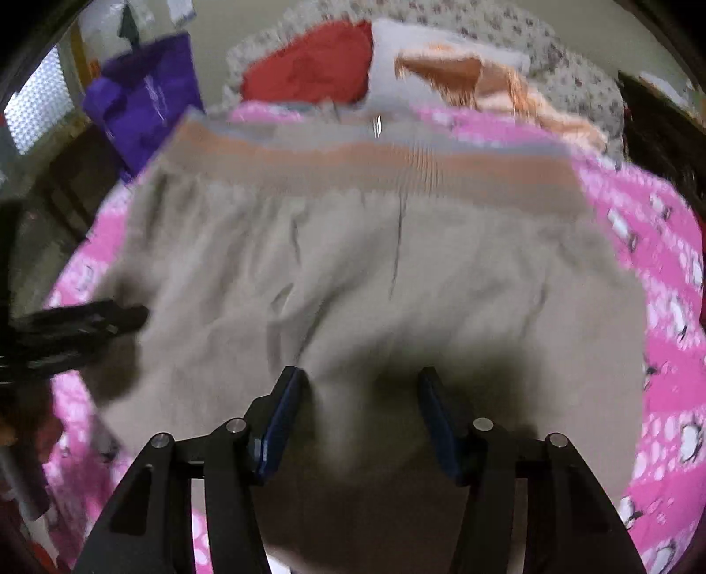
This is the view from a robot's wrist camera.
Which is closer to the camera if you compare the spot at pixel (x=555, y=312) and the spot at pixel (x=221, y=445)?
the spot at pixel (x=221, y=445)
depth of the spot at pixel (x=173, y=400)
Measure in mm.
around 117 mm
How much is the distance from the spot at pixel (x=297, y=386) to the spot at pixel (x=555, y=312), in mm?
around 134 mm
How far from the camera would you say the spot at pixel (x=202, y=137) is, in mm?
around 185 mm
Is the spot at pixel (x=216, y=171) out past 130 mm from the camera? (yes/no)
yes
